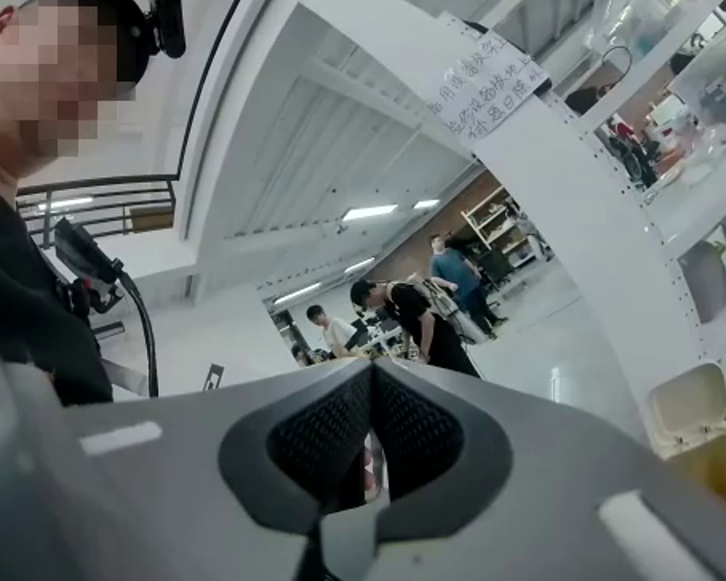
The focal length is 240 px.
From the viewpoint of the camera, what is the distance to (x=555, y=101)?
1.328 ft

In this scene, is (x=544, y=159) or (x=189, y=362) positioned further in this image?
(x=189, y=362)

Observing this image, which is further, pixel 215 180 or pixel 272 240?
pixel 272 240

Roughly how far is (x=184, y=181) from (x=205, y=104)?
78.9 cm

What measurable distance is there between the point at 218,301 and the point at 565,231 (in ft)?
14.292

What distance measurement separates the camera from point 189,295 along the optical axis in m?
3.406

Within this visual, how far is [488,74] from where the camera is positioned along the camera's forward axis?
0.423 metres

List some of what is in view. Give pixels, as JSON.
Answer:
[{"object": "bin", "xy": [715, 463]}]

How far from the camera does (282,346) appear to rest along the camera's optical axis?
418.6cm

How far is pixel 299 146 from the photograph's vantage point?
200.2 cm

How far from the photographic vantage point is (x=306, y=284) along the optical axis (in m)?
4.794

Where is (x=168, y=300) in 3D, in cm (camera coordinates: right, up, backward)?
(-292.5, -24.6, -316.3)

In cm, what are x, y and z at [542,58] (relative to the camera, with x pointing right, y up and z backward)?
(91.2, 113.0, -67.3)

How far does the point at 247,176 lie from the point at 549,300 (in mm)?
4010

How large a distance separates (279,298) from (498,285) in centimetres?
438.4

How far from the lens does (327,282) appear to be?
485.1cm

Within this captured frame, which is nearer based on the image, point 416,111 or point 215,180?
point 215,180

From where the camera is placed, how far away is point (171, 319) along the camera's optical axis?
309.5cm
